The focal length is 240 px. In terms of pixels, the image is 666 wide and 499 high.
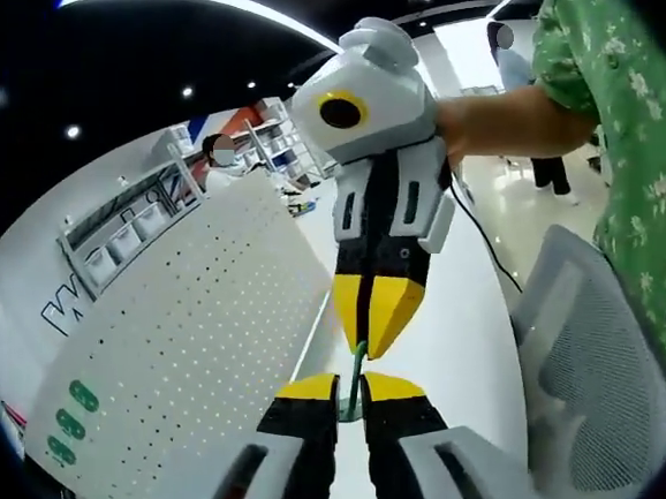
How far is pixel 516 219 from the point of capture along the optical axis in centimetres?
164.7

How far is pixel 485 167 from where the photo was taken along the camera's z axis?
270.5 cm

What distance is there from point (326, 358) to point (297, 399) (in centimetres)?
41.9

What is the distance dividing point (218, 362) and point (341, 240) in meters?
0.309

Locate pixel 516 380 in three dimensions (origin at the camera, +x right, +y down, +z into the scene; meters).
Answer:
(0.253, 0.181, 0.228)

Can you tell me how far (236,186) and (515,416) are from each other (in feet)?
1.982

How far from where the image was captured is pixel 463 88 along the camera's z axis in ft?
12.521

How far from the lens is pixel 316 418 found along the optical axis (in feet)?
0.208

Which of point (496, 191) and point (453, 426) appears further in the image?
point (496, 191)

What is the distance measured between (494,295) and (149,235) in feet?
7.920

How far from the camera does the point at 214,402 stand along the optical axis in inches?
11.31

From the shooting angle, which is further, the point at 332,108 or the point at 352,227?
the point at 352,227

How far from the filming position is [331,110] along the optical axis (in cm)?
11.8

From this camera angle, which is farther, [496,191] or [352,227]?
[496,191]

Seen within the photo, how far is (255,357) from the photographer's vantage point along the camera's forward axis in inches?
15.18

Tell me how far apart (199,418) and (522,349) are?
509 millimetres

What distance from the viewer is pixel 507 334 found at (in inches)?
11.61

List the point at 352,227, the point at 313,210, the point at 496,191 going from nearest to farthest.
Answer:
the point at 352,227, the point at 313,210, the point at 496,191

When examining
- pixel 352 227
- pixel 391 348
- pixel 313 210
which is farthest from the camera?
pixel 313 210

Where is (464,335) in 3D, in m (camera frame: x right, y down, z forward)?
(0.218, 0.142, 0.343)

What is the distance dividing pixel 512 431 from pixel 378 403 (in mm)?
288

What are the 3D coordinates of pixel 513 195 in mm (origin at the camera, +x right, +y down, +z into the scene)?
(1817, -574, 1934)

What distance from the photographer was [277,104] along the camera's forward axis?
444.6cm
